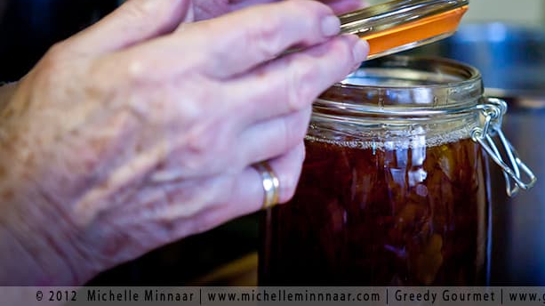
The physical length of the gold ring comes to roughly 2.0 cm.
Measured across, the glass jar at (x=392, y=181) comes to 11.4 cm.
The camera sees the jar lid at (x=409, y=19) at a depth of 60.0 cm.
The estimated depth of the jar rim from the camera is 60.9 cm.
